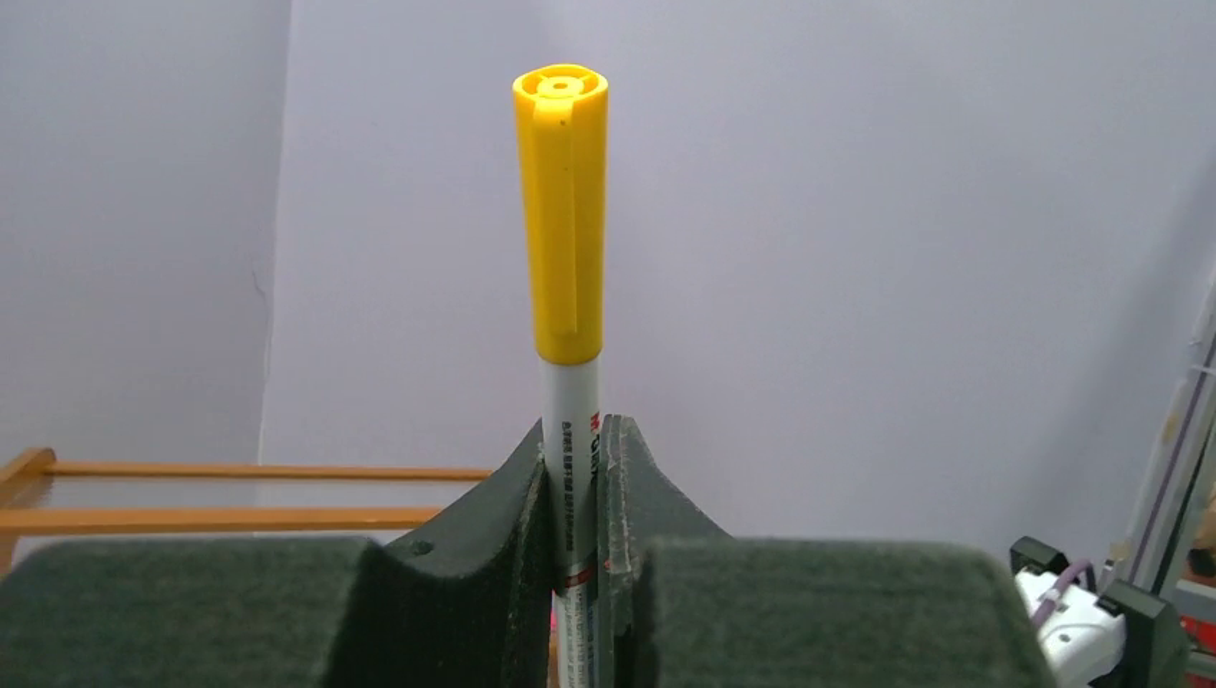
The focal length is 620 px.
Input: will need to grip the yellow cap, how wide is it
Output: 0.01 m.
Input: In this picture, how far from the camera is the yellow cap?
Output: 0.08 m.
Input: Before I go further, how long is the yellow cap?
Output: 0.04 m.
